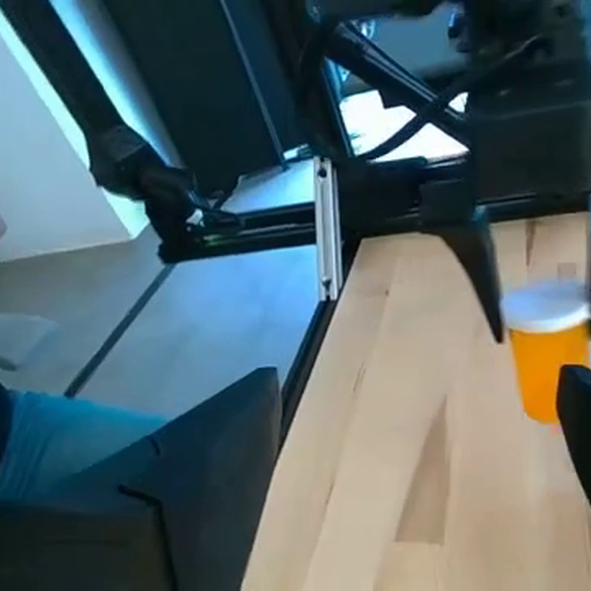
Q1. Is the white cap located at the right of the gripper, in this picture?
(A) Yes
(B) No
A1. A

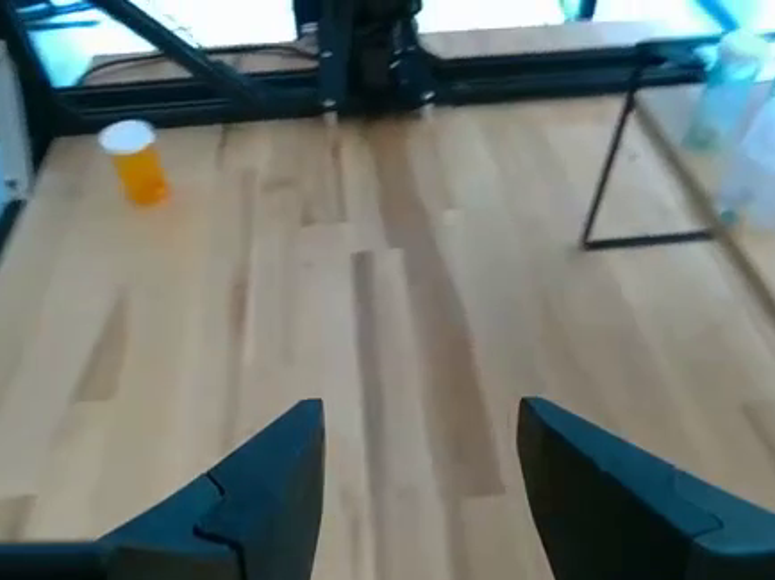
Q2. Is the white cap located at (743, 47) located at the right of the gripper, in this picture?
(A) Yes
(B) No
A2. A

